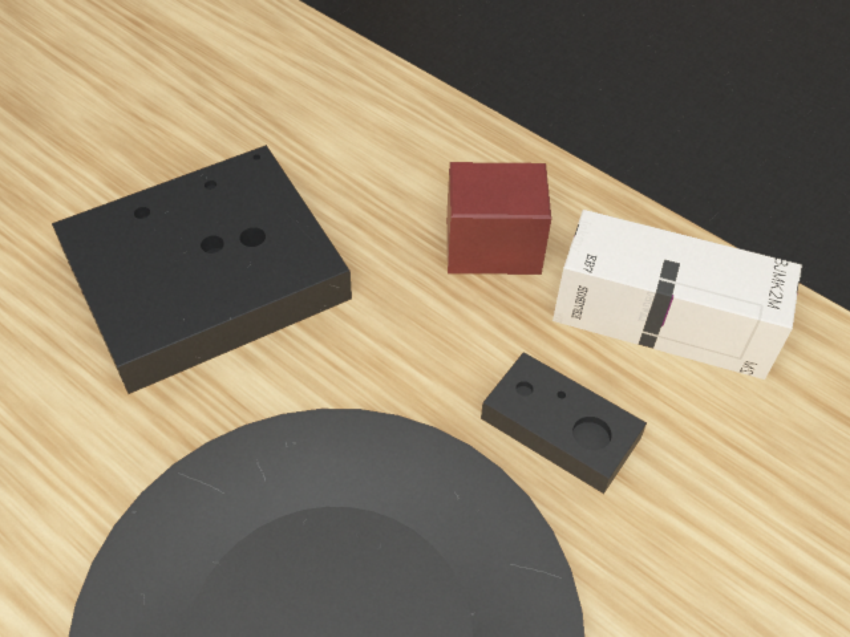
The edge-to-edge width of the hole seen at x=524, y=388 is 0.009 m.
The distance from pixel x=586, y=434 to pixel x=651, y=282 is 0.084 m.
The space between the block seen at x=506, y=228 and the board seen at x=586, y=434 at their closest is 0.063 m.
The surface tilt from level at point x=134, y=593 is 13°.
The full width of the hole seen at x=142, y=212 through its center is 0.009 m.
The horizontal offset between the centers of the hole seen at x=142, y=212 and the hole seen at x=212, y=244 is 0.048 m.
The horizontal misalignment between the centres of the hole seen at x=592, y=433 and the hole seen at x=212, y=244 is 0.227 m.
